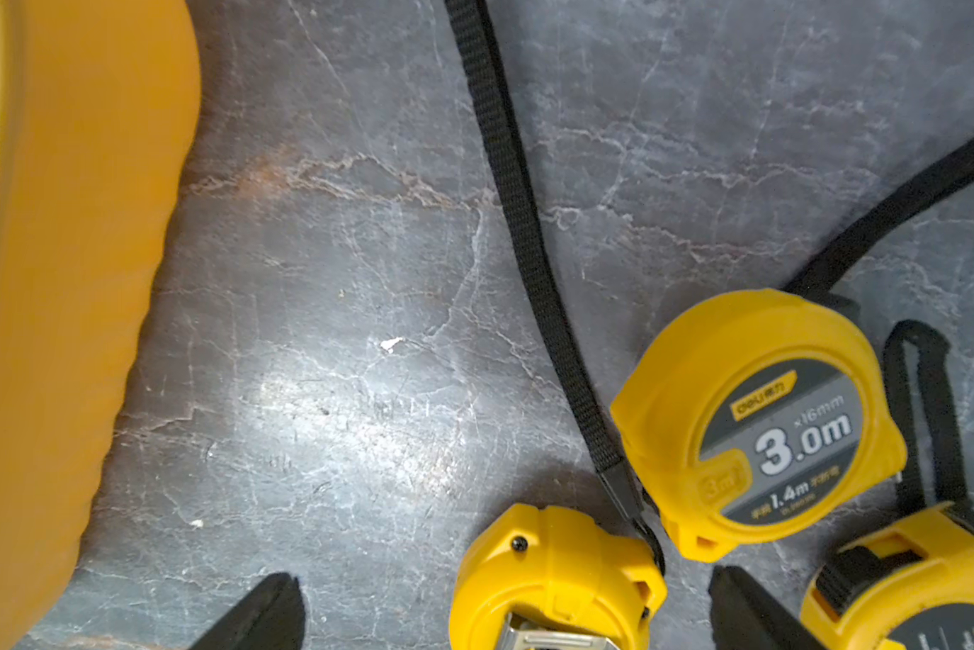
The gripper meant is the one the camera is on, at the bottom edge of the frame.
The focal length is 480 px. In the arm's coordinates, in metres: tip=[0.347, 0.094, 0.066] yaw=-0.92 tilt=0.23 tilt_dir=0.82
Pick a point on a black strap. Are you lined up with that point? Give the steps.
Black strap: pixel (470, 20)
Going straight down, the gripper lands at: (510, 463)
Error right in the image ≈ -0.010 m
Error up in the image ≈ 0.112 m
Image right, in the arm's axes = (cos(yaw), sin(yaw)) = (cos(-0.92), sin(-0.92)) = (0.606, -0.796)
Image up, in the arm's axes = (-sin(yaw), cos(yaw)) = (0.796, 0.606)
Move = error right × image right + error up × image up = -0.010 × (0.606, -0.796) + 0.112 × (0.796, 0.606) = (0.083, 0.076) m
New position = tip + move = (0.347, 0.094) + (0.083, 0.076) = (0.430, 0.170) m
Distance to move = √(0.083² + 0.076²) = 0.113 m
Lined up (within 0.02 m)? 0.113 ≥ 0.02, so no
